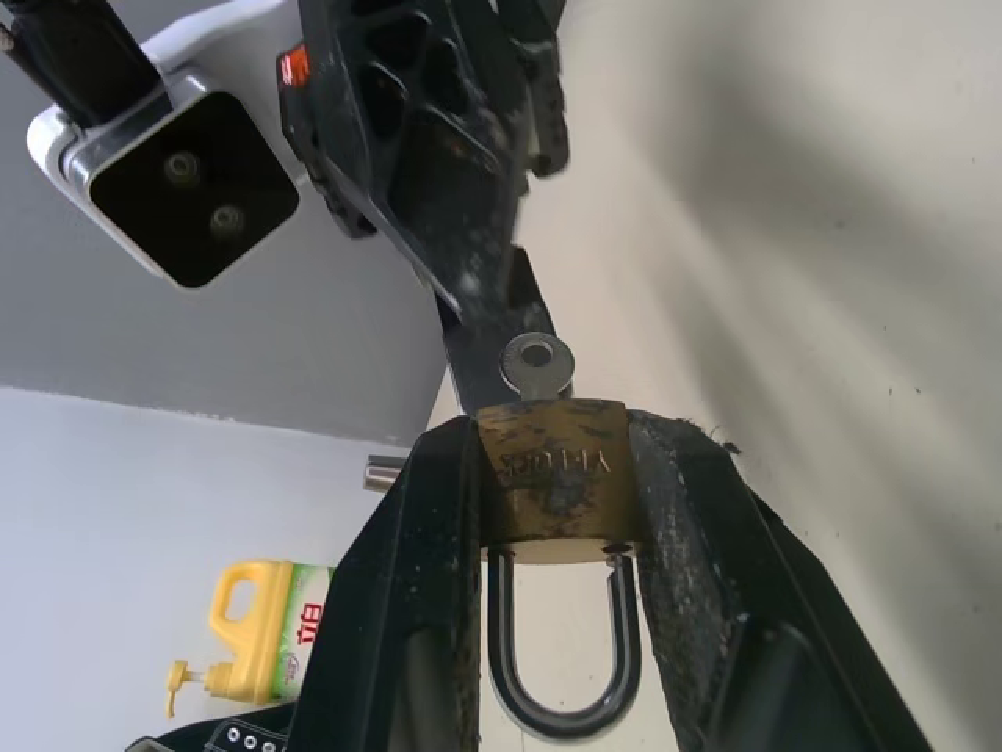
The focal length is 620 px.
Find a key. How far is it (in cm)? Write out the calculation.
Position in the image: (536, 364)
Edges: (501, 365), (573, 365)
Size in the image = 573 - 501 = 72 px
Actual size: about 1.2 cm
Depth = focal length * actual size / size in the image = 620 * 1.2 / 72 = 10.3 cm
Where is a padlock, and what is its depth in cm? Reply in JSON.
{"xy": [553, 475], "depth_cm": 8.6}
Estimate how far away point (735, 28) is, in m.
0.232
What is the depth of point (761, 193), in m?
0.202
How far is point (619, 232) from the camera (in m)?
0.316
